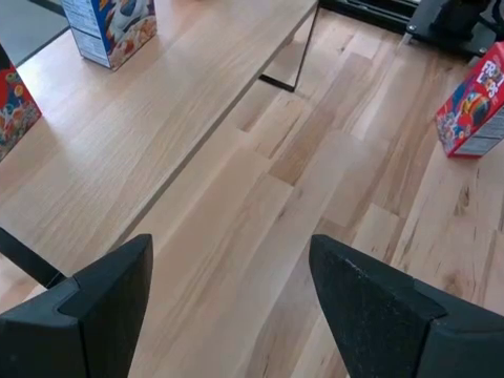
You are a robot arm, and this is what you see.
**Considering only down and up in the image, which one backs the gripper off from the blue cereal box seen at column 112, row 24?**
down

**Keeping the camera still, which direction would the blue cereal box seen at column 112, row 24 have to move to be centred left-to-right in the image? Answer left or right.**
right

